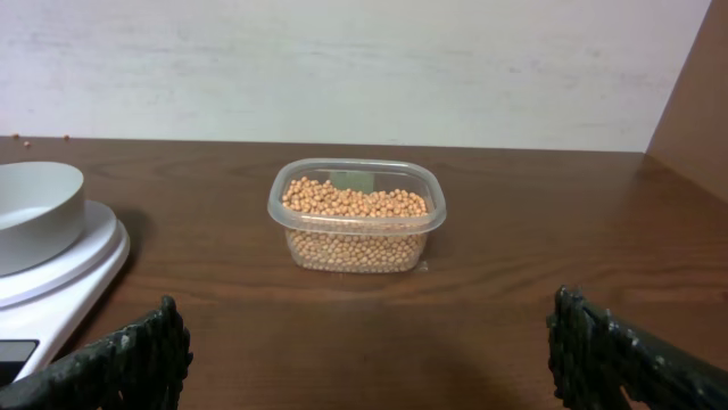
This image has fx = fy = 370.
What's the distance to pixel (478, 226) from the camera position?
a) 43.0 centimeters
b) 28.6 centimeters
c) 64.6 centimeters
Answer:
a
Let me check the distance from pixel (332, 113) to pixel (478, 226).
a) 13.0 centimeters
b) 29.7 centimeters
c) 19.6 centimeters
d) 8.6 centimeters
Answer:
b
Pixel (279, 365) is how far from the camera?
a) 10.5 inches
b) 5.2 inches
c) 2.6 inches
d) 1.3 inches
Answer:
a
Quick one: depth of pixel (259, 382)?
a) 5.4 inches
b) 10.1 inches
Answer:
b
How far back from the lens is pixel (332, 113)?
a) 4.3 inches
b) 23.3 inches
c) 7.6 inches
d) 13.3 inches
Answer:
b
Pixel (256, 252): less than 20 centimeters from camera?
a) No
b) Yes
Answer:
a
